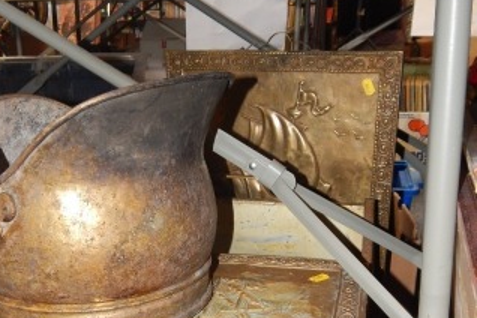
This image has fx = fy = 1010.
What distance is the framed picture at (x=308, y=117) from the camera at?
1.53 m.
